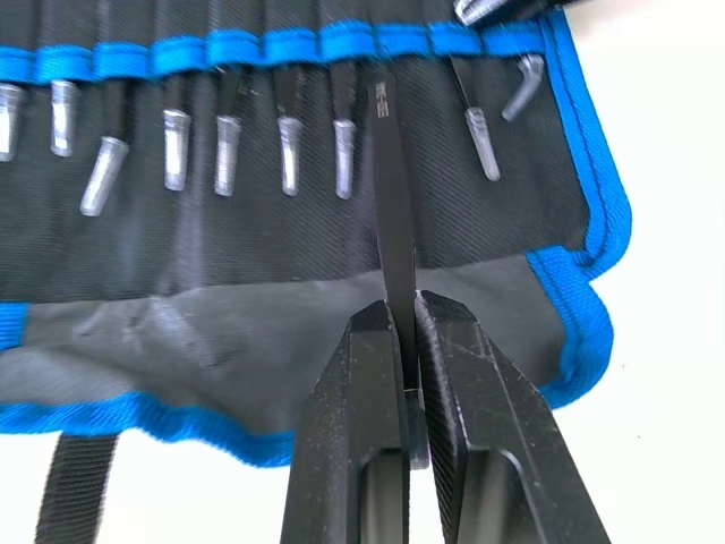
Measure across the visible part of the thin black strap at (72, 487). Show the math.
Real span ≈ 1.5 cm
Edge pixels: (46, 482), (103, 494)
Span in pixels = √((103 - 46)² + (494 - 482)²) = 58 px
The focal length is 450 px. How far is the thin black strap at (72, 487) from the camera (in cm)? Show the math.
Distance = focal length × real span / span in pixels = 450 × 1.5 / 58 = 11.6 cm
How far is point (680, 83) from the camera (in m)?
0.156
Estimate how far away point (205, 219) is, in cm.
13.2
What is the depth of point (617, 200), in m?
0.139
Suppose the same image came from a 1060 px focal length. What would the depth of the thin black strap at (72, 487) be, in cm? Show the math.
Distance = focal length × real span / span in pixels = 1060 × 1.5 / 58 = 27.4 cm
